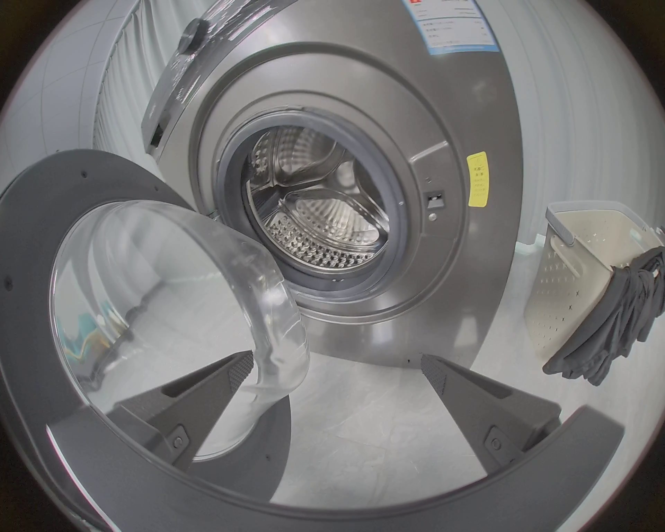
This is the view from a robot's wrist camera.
Prompt: For this image, determine the depth of the spot at pixel <291, 114>. (Unit: inches)
Response: 6.2 inches

Prompt: For this image, determine the depth of the spot at pixel <328, 276>. (Unit: inches)
Response: 15.0 inches

Prompt: For this image, determine the depth of the spot at pixel <331, 352>. (Unit: inches)
Response: 21.0 inches

